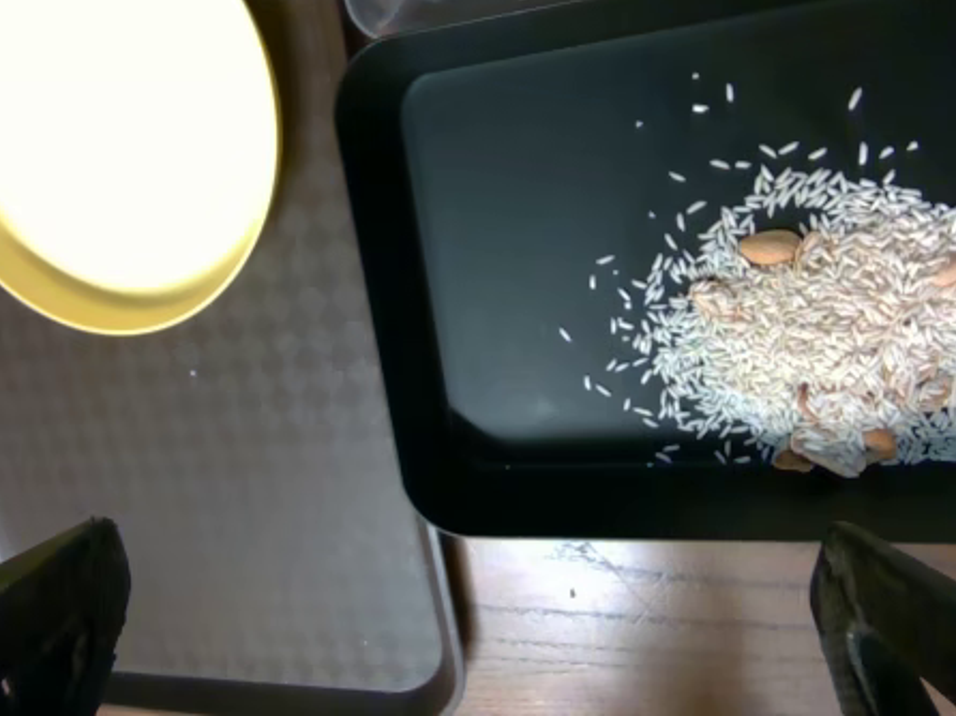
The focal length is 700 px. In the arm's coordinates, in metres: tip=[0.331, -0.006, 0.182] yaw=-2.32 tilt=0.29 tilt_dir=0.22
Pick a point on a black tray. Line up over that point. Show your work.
Black tray: pixel (506, 172)
Spot straight below the gripper: (581, 293)
Offset right in the image ≈ -0.030 m
Offset up in the image ≈ 0.046 m
Image right, in the arm's axes = (cos(yaw), sin(yaw)) = (cos(-2.32), sin(-2.32)) = (-0.681, -0.732)
Image up, in the arm's axes = (-sin(yaw), cos(yaw)) = (0.732, -0.681)
Move = offset right × image right + offset up × image up = -0.030 × (-0.681, -0.732) + 0.046 × (0.732, -0.681) = (0.054, -0.009) m
New position = tip + move = (0.331, -0.006) + (0.054, -0.009) = (0.385, -0.015) m
Distance to move = √(0.054² + (-0.009)²) = 0.055 m
Already lined up (within 0.02 m)? 0.055 ≥ 0.02, so no
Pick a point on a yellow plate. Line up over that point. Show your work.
Yellow plate: pixel (88, 73)
Spot straight below the gripper: (581, 293)
Offset right in the image ≈ -0.215 m
Offset up in the image ≈ 0.087 m
Image right, in the arm's axes = (cos(yaw), sin(yaw)) = (cos(-2.32), sin(-2.32)) = (-0.681, -0.732)
Image up, in the arm's axes = (-sin(yaw), cos(yaw)) = (0.732, -0.681)
Move = offset right × image right + offset up × image up = -0.215 × (-0.681, -0.732) + 0.087 × (0.732, -0.681) = (0.210, 0.098) m
New position = tip + move = (0.331, -0.006) + (0.210, 0.098) = (0.541, 0.092) m
Distance to move = √(0.210² + 0.098²) = 0.232 m
Already lined up (within 0.02 m)? 0.232 ≥ 0.02, so no
